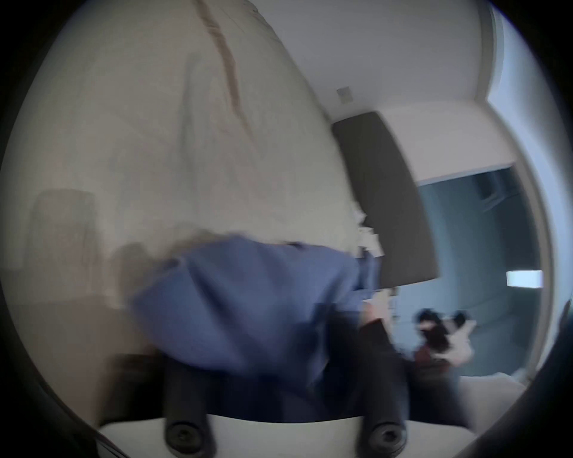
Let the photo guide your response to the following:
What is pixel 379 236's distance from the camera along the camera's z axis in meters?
1.023

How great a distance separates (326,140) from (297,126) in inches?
16.70

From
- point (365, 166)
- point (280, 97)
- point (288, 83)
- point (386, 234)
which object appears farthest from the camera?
point (365, 166)

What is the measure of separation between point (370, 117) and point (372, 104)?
0.166m

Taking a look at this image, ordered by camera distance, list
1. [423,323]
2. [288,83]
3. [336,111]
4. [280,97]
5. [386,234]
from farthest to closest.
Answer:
[336,111], [386,234], [288,83], [280,97], [423,323]

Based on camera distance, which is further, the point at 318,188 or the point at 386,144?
the point at 386,144

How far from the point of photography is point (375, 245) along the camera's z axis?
100.7 cm

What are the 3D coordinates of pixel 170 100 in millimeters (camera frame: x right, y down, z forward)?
(-86, -95, 81)

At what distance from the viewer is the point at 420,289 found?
7.819 feet

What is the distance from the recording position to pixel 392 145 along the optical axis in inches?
42.02

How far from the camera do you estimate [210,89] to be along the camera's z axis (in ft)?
0.388

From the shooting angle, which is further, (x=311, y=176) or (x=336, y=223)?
(x=336, y=223)

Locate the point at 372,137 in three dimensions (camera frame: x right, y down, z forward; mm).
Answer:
(707, -774, 1164)

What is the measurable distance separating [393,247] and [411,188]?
44.4 cm

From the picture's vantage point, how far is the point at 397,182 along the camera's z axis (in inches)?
39.80

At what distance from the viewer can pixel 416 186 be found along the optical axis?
0.944 m

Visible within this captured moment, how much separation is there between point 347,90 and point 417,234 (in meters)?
1.273

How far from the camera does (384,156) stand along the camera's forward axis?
108.7 centimetres

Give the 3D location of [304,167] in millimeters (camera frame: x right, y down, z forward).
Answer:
(34, -118, 305)

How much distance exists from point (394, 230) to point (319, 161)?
84.1 cm

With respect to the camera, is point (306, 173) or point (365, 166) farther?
point (365, 166)

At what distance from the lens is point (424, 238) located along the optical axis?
0.856m

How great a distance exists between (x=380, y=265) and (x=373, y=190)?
1.719 feet
